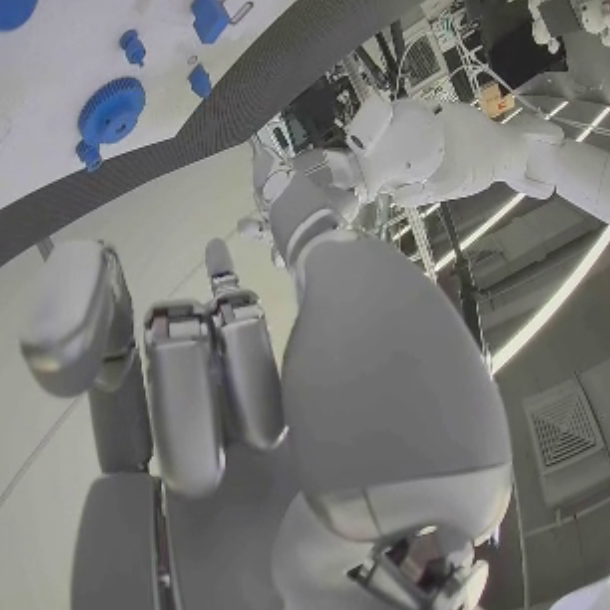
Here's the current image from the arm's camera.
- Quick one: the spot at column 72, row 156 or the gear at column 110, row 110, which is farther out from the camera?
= spot at column 72, row 156
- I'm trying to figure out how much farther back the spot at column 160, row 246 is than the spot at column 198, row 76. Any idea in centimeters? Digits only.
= 82.5
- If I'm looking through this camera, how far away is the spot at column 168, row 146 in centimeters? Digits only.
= 35.7
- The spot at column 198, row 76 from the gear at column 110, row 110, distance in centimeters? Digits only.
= 10.0
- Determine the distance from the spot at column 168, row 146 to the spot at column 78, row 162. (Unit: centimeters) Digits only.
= 18.4
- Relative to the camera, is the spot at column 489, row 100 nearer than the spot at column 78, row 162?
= no
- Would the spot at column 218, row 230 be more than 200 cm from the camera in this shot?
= no
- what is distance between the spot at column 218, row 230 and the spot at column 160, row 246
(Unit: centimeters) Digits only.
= 28.8
